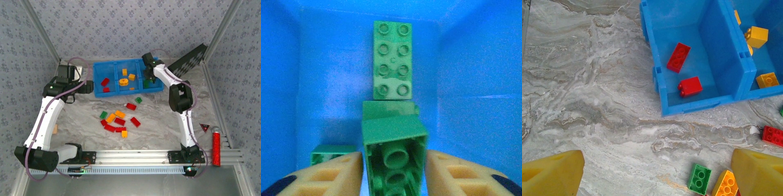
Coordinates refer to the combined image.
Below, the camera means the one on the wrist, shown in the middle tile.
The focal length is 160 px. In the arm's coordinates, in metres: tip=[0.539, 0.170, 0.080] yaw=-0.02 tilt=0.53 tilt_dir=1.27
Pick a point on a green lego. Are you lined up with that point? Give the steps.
Green lego: at (393, 137)
Where the gripper would land: (393, 158)
Gap right in the image ≈ -0.003 m
Gap up in the image ≈ 0.016 m
Image right, in the arm's axes = (cos(yaw), sin(yaw)) = (cos(-0.02), sin(-0.02)) = (1.000, -0.020)
Image up, in the arm's axes = (-sin(yaw), cos(yaw)) = (0.020, 1.000)
Move = gap right · image right + gap up · image up = -0.003 · (1.000, -0.020) + 0.016 · (0.020, 1.000) = (-0.003, 0.016) m
Goal = tip + move = (0.539, 0.170) + (-0.003, 0.016) = (0.536, 0.186) m
Distance to move = √((-0.003)² + 0.016²) = 0.016 m
Lined up (within 0.02 m)? 0.016 < 0.02, so yes
